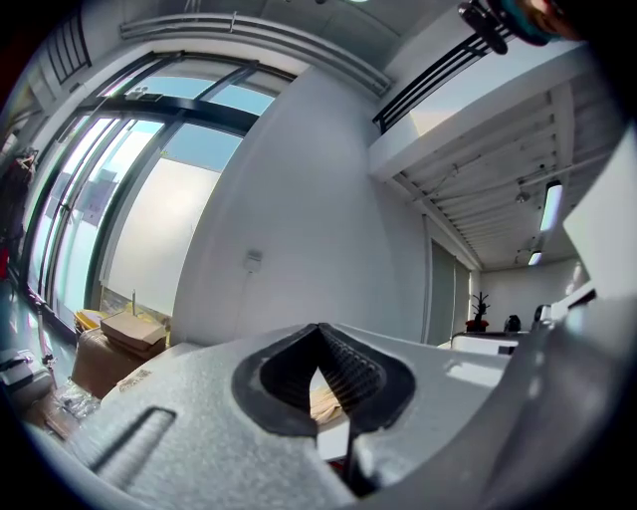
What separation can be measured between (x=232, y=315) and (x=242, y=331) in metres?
0.11

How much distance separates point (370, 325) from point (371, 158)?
5.478 ft

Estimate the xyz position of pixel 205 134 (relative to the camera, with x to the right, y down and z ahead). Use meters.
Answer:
(-1.102, -1.146, 1.039)

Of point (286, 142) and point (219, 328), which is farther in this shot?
point (286, 142)

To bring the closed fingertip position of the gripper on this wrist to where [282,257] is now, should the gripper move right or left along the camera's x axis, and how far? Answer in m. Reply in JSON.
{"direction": "left", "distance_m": 0.230}

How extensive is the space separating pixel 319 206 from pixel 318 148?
0.59m

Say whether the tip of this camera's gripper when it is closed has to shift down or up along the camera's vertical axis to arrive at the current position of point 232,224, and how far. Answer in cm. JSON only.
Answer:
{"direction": "up", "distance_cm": 21.3}

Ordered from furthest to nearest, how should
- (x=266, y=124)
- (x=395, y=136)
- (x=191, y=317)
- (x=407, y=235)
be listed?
(x=407, y=235) > (x=395, y=136) > (x=266, y=124) > (x=191, y=317)

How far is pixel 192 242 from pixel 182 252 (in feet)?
1.11

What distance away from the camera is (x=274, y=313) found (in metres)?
0.83

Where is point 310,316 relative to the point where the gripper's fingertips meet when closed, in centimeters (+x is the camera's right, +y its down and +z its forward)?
(-5.9, 36.4, 81.4)

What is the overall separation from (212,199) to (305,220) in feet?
1.99

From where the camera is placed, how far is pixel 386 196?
1.51 meters

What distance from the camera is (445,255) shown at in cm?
257.7

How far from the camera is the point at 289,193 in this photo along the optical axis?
99.9cm

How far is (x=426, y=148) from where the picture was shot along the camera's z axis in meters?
0.96

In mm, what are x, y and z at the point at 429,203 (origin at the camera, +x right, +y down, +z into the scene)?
(1618, -697, 1835)

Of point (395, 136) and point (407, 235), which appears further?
point (407, 235)

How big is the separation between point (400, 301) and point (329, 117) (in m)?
2.14

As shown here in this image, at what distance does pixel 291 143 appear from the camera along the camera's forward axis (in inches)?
42.34

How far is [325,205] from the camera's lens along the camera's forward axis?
1117 millimetres

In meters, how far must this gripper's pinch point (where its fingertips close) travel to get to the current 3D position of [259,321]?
0.84

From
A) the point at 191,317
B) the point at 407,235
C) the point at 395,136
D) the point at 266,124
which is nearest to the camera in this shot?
the point at 191,317

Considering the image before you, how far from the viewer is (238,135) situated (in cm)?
117.7

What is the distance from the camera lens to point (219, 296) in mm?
718

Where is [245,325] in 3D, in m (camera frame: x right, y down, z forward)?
(-0.408, 0.415, 0.749)

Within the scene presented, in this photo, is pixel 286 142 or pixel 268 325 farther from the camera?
pixel 286 142
